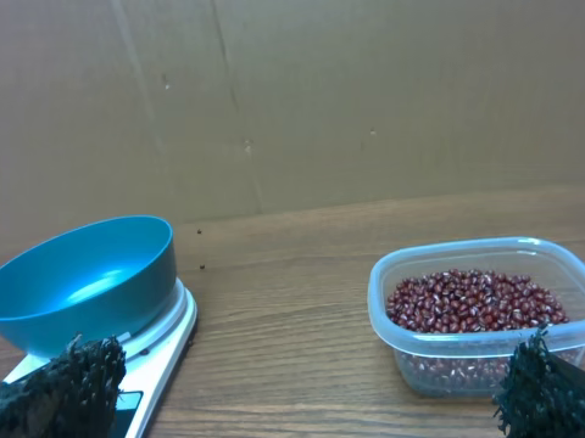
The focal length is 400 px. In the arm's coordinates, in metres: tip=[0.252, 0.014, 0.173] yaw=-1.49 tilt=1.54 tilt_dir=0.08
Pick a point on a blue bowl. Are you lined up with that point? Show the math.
Blue bowl: pixel (87, 285)
Where the gripper would land if lowered vertically: below the picture
Offset right in the picture ≈ -0.275 m
Offset up in the picture ≈ 0.279 m
Picture right, in the arm's axes = (cos(yaw), sin(yaw)) = (cos(-1.49), sin(-1.49)) = (0.081, -0.997)
Picture up, in the arm's axes = (-sin(yaw), cos(yaw)) = (0.997, 0.081)
Move = offset right × picture right + offset up × picture up = -0.275 × (0.081, -0.997) + 0.279 × (0.997, 0.081) = (0.256, 0.297) m
Target = tip + move = (0.252, 0.014) + (0.256, 0.297) = (0.508, 0.311) m
Distance to move = √(0.256² + 0.297²) = 0.392 m
Lined up (within 0.02 m)? 0.392 ≥ 0.02, so no
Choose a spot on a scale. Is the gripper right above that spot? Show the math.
Scale: pixel (155, 347)
Where the gripper would land if lowered vertically: below the picture
Offset right in the picture ≈ -0.174 m
Offset up in the picture ≈ 0.197 m
Picture right, in the arm's axes = (cos(yaw), sin(yaw)) = (cos(-1.49), sin(-1.49)) = (0.081, -0.997)
Picture up, in the arm's axes = (-sin(yaw), cos(yaw)) = (0.997, 0.081)
Move = offset right × picture right + offset up × picture up = -0.174 × (0.081, -0.997) + 0.197 × (0.997, 0.081) = (0.182, 0.189) m
Target = tip + move = (0.252, 0.014) + (0.182, 0.189) = (0.434, 0.203) m
Distance to move = √(0.182² + 0.189²) = 0.262 m
Lined up (within 0.02 m)? 0.262 ≥ 0.02, so no
